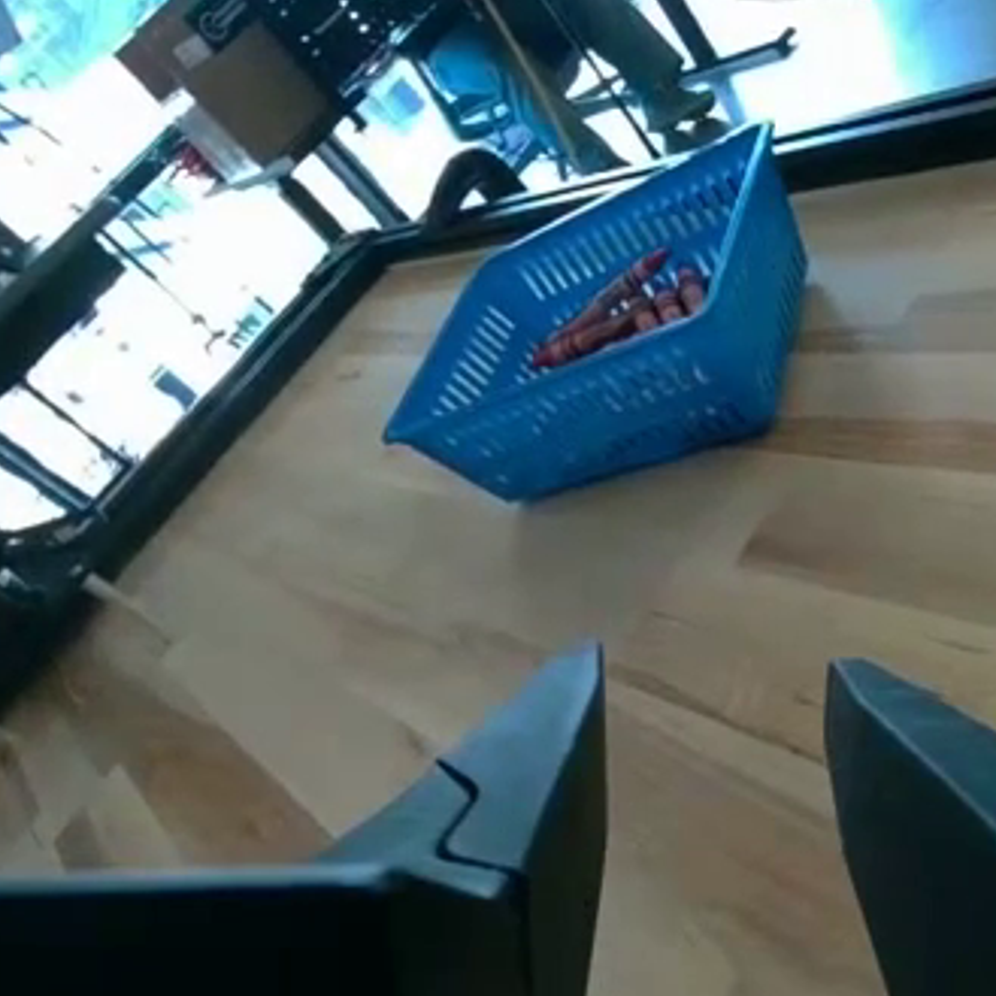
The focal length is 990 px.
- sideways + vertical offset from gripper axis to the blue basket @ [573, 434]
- Left 3.7 centimetres; down 3.7 centimetres
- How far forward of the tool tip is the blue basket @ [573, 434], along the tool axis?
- 24.1 centimetres
